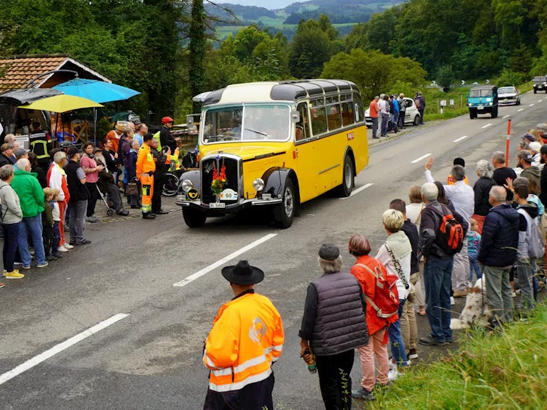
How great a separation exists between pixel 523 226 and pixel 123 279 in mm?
6099

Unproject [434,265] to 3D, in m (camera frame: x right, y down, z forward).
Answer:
(1.85, 0.69, 8.50)

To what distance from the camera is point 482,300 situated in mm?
8880

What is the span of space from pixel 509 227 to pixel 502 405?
361 centimetres

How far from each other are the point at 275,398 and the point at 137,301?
3.81 m

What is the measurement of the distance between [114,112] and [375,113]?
11.6m

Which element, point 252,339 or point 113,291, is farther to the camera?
point 113,291

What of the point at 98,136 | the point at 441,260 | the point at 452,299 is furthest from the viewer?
the point at 98,136

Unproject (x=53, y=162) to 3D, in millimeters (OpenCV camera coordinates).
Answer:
(-4168, -817, 13764)

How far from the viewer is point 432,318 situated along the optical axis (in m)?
8.54

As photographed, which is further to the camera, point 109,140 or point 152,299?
point 109,140

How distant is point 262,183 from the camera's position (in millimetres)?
14438

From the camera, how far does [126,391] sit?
292 inches

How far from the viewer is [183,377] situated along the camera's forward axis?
7.77 meters

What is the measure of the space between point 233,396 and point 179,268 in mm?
6688

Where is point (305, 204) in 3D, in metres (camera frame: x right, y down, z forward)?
(0.77, -0.02, 17.97)

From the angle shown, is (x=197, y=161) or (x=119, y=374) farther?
(x=197, y=161)

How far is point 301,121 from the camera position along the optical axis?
1598 centimetres

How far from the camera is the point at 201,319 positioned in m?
9.60

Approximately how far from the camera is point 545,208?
41.0 feet

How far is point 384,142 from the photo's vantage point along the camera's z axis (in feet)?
103

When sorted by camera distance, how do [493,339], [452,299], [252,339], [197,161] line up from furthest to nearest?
1. [197,161]
2. [452,299]
3. [493,339]
4. [252,339]

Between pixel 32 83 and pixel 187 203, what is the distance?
11539 mm
